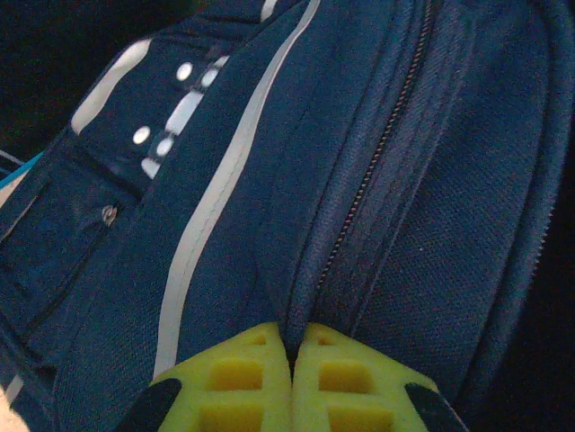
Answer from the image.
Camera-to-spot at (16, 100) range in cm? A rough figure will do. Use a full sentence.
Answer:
Looking through the camera, the spot at (16, 100) is about 34 centimetres away.
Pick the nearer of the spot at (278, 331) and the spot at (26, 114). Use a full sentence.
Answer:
Of the spot at (278, 331) and the spot at (26, 114), nearest the camera position is the spot at (278, 331).
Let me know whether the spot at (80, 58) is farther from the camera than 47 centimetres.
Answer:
No
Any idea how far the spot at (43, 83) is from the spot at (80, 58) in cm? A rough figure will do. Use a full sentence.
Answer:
The Euclidean distance from the spot at (43, 83) to the spot at (80, 58) measures 4 centimetres.
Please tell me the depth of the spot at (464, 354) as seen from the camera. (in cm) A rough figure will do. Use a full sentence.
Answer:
Along the camera's viewing axis, the spot at (464, 354) is 8 centimetres out.
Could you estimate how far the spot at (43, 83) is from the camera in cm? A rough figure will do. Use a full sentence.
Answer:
Measured from the camera, the spot at (43, 83) is 35 centimetres away.
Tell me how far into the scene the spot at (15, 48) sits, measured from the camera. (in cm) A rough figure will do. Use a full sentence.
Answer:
The z-distance from the camera to the spot at (15, 48) is 31 centimetres.
